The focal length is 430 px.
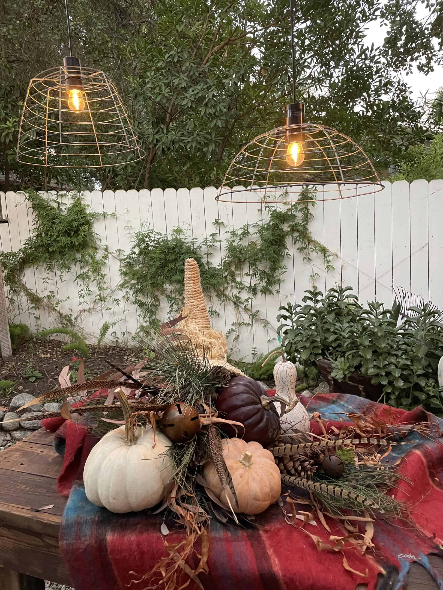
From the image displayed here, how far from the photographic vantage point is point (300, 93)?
488 cm

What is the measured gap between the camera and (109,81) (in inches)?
67.6

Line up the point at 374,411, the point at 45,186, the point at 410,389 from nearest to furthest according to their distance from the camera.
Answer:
1. the point at 374,411
2. the point at 410,389
3. the point at 45,186

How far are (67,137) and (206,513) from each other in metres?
5.58

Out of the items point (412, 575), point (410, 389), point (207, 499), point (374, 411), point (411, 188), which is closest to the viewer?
point (412, 575)

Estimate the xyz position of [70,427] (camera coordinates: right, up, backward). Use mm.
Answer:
(-389, -342, -1104)

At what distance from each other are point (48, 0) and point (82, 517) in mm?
6195

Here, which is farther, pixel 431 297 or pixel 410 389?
pixel 431 297

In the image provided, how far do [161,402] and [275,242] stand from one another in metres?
3.09

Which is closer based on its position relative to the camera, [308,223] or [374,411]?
[374,411]

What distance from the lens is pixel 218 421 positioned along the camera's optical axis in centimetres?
94

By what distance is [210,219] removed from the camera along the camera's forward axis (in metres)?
4.11

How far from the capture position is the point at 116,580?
86 cm

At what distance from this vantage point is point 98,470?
0.87 m

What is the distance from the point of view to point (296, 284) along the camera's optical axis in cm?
400

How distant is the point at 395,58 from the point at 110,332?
4.52m

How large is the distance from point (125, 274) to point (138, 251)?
0.90 feet

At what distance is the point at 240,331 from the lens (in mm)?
4207

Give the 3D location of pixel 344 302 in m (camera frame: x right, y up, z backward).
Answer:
(0.64, -0.04, -2.21)

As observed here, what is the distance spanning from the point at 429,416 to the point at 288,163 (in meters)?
1.18

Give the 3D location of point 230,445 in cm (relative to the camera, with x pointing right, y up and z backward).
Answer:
(2, -33, -94)

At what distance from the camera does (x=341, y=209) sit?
148 inches

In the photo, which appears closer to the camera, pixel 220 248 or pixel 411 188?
pixel 411 188
